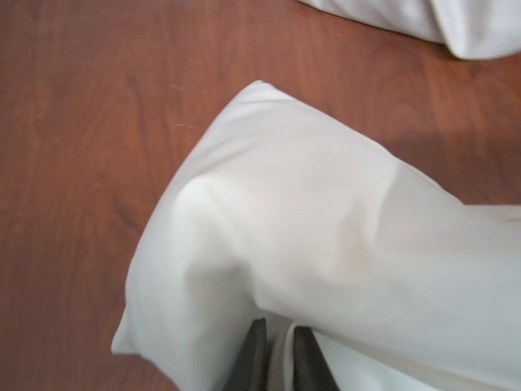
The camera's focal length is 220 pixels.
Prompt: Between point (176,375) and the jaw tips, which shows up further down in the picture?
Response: point (176,375)

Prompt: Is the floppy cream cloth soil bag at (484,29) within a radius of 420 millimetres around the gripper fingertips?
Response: yes

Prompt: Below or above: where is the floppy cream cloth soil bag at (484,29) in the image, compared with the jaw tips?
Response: above

